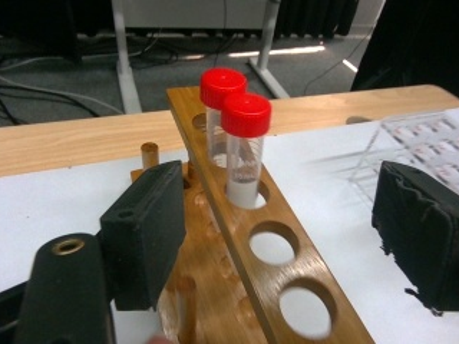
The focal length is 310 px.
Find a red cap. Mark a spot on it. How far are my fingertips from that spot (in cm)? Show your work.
Where the fingertips would meet: pixel (277, 193), depth ≈ 11.4 cm
Red cap: pixel (223, 80), depth ≈ 13.8 cm
Forward = object depth - fingertip depth = 13.8 - 11.4 = 2.4 cm
Right of the fingertips ≈ -2.2 cm
Down from the fingertips ≈ -4.8 cm
Distance = sqrt(forward^2 + right^2 + down^2) = sqrt(2.4^2 + (-2.2)^2 + (-4.8)^2) = 5.8 cm
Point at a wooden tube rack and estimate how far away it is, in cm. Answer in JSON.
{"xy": [267, 278], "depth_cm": 12.3}
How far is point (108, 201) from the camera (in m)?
0.242
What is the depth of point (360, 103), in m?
0.470
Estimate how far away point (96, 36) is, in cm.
182.7
